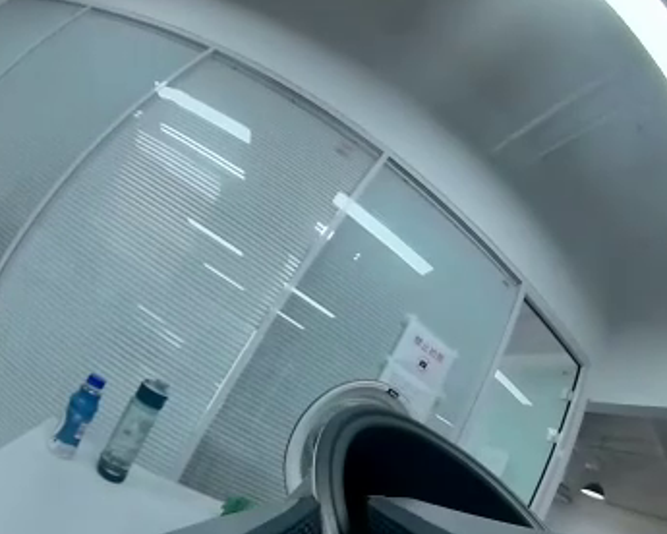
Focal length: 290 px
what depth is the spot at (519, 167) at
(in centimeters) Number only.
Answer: 190.3
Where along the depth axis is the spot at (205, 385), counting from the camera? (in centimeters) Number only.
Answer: 97.3
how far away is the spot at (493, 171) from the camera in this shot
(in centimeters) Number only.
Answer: 183.7
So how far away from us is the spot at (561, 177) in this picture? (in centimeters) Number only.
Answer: 194.1
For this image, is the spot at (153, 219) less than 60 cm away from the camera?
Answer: nope
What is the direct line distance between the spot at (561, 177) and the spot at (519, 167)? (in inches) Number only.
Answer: 16.4
